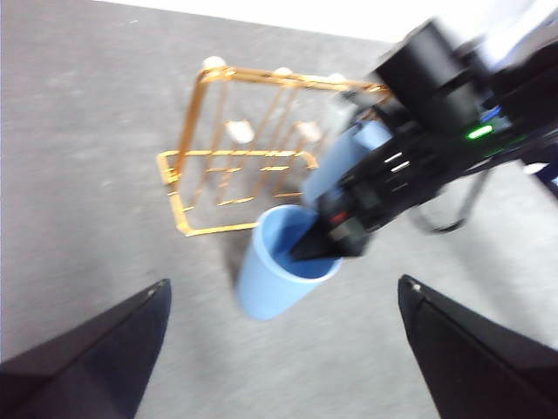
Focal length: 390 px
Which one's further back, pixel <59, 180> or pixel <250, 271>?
pixel <59, 180>
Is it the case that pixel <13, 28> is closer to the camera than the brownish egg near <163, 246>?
brownish egg not visible
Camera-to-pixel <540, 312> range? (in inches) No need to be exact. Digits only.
24
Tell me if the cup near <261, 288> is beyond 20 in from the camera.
no
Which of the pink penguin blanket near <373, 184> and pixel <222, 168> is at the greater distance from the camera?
not found
